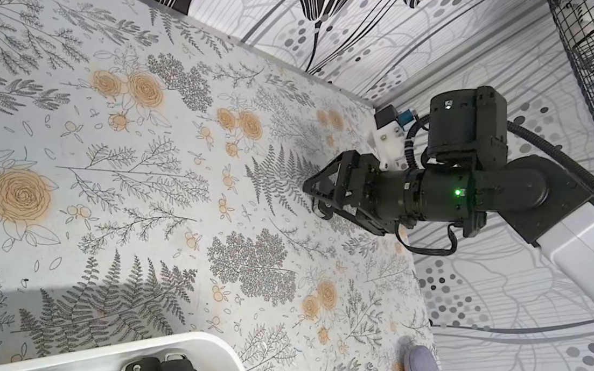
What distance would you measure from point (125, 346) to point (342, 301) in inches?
13.86

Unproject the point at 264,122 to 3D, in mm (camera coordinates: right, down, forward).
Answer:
(-50, -80, 533)

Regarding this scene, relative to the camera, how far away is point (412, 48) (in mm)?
761

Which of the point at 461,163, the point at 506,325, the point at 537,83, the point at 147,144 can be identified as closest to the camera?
the point at 147,144

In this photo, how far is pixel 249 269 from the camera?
414 millimetres

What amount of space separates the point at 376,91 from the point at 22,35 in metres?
0.66

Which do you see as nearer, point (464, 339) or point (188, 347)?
point (188, 347)

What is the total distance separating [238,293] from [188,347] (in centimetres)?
11.4

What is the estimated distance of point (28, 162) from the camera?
0.28 metres

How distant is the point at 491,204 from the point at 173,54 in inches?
14.97

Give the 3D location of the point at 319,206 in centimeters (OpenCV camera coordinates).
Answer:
(3.0, 3.3, 54.3)

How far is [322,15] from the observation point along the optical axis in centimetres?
61.1

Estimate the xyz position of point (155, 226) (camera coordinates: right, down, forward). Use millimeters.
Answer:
(-142, 39, 346)

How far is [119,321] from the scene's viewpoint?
0.29 meters

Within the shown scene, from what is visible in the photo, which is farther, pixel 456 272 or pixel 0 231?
pixel 456 272

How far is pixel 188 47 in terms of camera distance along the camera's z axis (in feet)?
1.55

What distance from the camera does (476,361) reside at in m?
0.69

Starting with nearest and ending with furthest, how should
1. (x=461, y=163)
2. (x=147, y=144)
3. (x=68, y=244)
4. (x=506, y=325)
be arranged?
(x=68, y=244), (x=147, y=144), (x=461, y=163), (x=506, y=325)

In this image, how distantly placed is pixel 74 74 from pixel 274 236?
10.80 inches

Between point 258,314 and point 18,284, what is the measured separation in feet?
0.78

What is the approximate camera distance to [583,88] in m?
0.65

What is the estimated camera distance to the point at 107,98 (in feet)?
1.18
